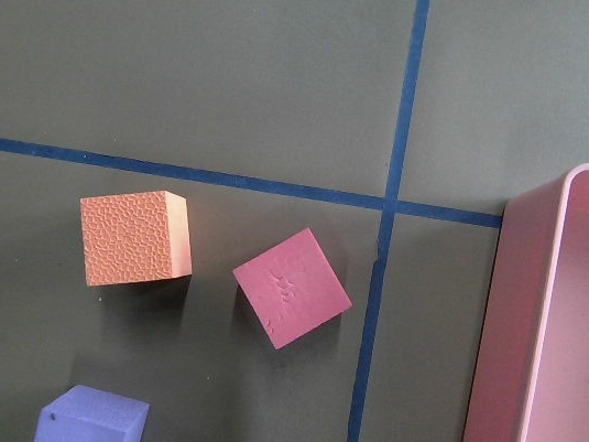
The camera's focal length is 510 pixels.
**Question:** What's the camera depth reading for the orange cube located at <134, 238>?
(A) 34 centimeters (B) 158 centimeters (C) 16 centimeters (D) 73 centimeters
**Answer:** A

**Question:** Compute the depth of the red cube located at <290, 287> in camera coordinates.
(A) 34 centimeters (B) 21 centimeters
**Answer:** A

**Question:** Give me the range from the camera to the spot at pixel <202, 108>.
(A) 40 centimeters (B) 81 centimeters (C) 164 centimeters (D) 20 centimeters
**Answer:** A

